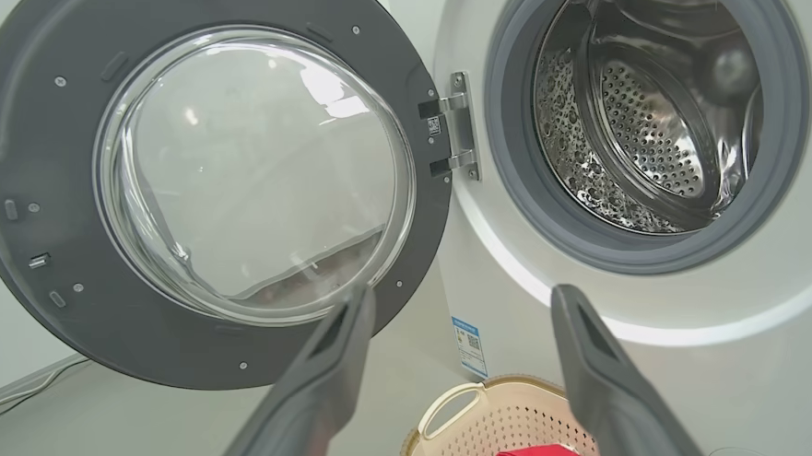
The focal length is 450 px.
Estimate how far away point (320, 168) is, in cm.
47.4
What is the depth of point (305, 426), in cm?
7.4
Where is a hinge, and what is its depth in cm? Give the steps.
Location: (458, 122)
Opposite edges: (452, 73), (464, 169)
Span in the image = √((464 − 452)² + (169 − 73)²) = 97 px
True span ≈ 11.7 cm
Depth = focal length × true span ÷ span in the image = 450 × 11.7 ÷ 97 = 54.3 cm
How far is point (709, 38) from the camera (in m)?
0.384
